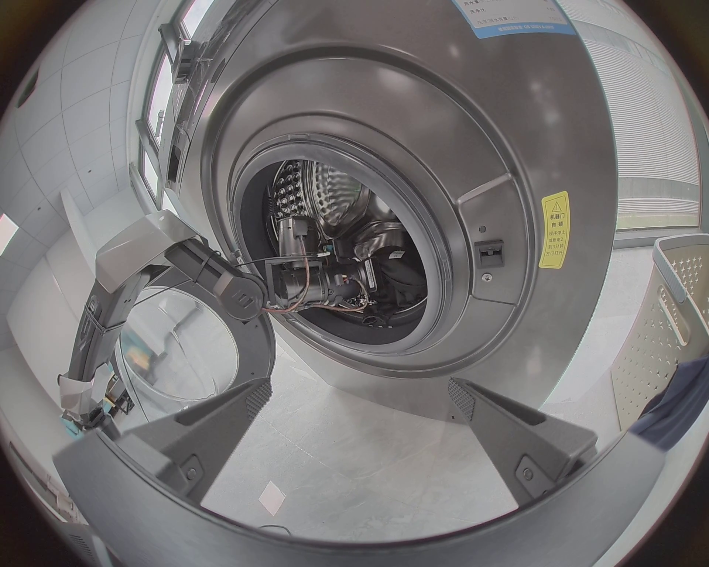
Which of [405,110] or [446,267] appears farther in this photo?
[446,267]

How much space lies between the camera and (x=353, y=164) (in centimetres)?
12.8

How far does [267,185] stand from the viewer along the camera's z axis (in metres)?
0.25

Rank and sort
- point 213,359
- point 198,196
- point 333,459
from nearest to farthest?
point 198,196 → point 213,359 → point 333,459

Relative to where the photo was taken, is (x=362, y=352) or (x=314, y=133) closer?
(x=314, y=133)

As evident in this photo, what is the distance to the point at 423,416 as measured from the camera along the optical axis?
420 mm

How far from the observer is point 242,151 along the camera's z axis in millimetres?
168

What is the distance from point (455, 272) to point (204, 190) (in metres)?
0.36

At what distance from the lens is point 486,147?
0.272 feet

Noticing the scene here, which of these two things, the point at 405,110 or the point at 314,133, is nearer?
the point at 405,110

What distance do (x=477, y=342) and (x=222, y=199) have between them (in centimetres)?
39.0

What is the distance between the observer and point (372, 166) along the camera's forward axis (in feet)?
0.41

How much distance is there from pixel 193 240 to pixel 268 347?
0.910ft

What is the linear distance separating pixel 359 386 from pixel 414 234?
0.44 m

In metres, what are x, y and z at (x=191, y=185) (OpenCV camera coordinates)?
(-0.278, -0.166, 0.243)

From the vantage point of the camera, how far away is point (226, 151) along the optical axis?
176mm

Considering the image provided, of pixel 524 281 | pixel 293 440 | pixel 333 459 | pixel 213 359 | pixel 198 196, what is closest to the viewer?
pixel 524 281

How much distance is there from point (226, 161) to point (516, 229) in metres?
0.30

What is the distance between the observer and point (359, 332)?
342mm

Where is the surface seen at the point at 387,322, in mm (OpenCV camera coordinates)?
(55, 68, 325)

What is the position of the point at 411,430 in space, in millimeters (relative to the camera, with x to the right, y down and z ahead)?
(146, 383, 409)

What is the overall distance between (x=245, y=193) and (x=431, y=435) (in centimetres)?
61.1

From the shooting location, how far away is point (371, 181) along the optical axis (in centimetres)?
13.1
